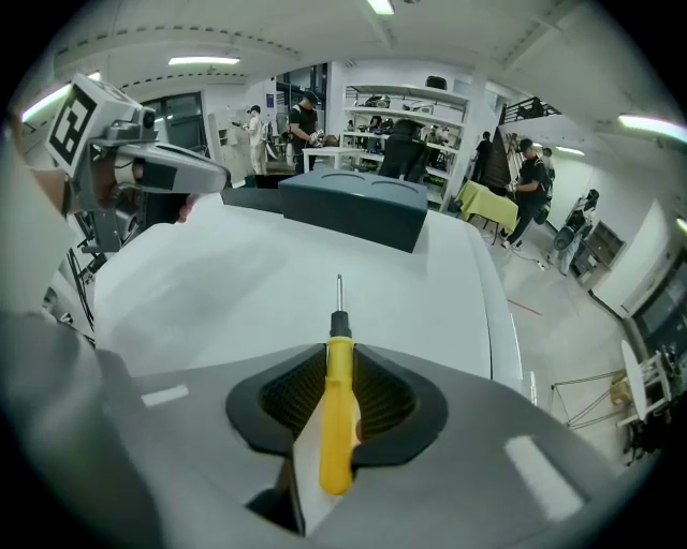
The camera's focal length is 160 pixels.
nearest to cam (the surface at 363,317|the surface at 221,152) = surface at 363,317
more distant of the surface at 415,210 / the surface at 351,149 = surface at 351,149
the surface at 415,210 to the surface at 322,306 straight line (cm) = 16.0
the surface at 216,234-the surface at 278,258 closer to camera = surface at 278,258
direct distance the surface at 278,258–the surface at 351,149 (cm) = 265.6
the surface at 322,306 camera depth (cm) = 16.4
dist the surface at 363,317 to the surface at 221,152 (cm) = 487.2
